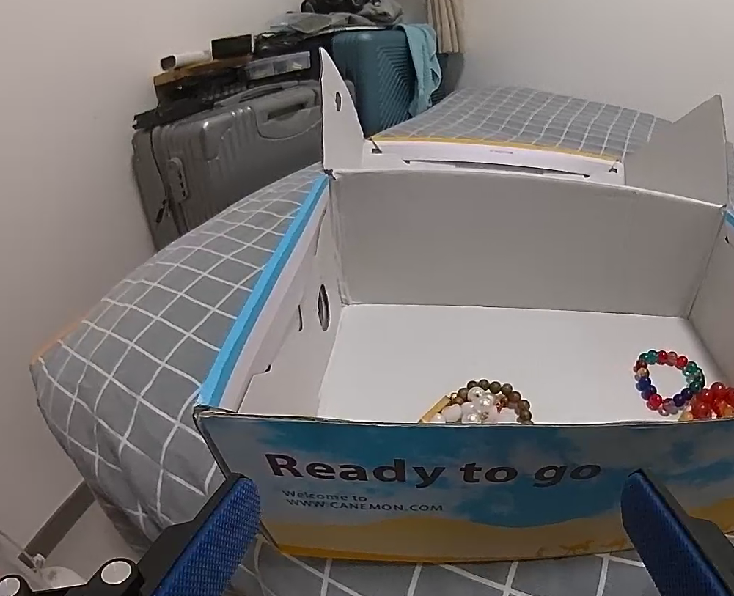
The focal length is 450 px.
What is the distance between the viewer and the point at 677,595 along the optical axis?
5.9 cm

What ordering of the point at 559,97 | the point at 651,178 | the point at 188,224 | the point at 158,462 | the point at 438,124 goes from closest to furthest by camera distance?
the point at 158,462
the point at 651,178
the point at 188,224
the point at 438,124
the point at 559,97

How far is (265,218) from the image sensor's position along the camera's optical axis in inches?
21.90

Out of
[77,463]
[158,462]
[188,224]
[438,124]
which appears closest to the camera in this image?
[158,462]

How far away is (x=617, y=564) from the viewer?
18.1cm

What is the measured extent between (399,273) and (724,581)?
331 mm

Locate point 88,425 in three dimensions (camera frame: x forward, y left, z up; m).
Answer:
(0.332, 0.251, -0.100)

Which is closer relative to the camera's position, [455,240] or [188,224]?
[455,240]

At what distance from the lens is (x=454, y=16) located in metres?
1.097

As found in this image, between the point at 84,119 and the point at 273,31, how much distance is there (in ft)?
1.615

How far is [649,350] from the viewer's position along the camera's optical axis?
31.8 centimetres

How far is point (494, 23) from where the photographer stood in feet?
3.803

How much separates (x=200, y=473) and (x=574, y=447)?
0.241 meters

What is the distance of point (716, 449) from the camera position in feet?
0.424

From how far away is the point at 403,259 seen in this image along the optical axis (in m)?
0.362

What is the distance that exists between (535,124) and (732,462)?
1.037 metres

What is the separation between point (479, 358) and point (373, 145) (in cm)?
34.4

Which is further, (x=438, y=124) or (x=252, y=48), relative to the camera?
(x=438, y=124)

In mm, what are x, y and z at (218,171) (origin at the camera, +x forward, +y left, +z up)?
(717, 254, 216)

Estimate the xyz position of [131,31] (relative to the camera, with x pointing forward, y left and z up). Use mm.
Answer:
(700, 491, 542)

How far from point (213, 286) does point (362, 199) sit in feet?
0.597

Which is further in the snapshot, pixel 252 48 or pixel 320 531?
pixel 252 48

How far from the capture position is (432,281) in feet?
1.212
